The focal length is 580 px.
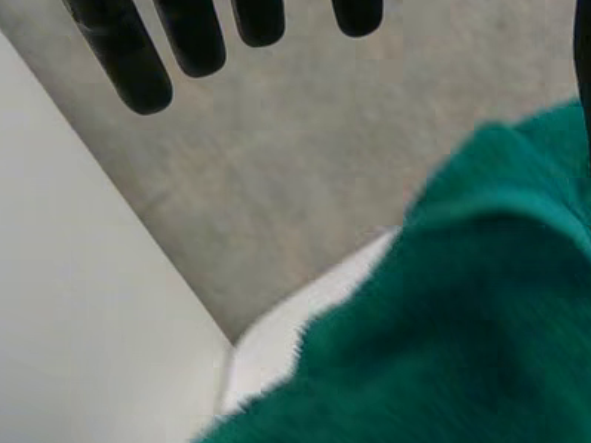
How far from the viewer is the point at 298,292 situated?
0.53 metres

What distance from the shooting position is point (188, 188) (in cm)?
51.7

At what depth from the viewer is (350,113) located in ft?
1.66

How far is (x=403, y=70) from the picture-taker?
0.50 metres

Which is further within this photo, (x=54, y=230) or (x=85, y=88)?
(x=85, y=88)

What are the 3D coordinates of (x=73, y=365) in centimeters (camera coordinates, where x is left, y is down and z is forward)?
(11.5, 7.5, 31.9)

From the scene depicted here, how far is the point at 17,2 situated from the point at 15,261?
0.27 m

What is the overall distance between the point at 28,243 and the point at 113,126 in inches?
7.24

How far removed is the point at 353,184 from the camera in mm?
518

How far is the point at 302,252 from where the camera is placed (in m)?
0.53

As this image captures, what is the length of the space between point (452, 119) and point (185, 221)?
0.25 m

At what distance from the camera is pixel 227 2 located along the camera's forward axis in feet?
1.60

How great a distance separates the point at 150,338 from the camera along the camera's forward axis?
0.40m

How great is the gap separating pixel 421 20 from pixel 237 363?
325 millimetres

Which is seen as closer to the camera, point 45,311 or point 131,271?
point 45,311

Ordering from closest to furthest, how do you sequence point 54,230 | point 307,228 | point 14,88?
point 54,230
point 14,88
point 307,228

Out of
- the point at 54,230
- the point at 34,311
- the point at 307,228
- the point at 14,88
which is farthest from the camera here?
the point at 307,228

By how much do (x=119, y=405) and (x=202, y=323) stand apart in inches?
6.49

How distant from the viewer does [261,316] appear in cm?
53.6

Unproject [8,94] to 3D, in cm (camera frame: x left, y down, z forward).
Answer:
(20.5, -9.2, 43.7)

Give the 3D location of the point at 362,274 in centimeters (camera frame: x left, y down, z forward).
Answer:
(-5.3, 4.2, 46.1)

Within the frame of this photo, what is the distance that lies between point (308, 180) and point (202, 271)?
12.5 cm

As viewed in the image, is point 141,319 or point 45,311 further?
point 141,319
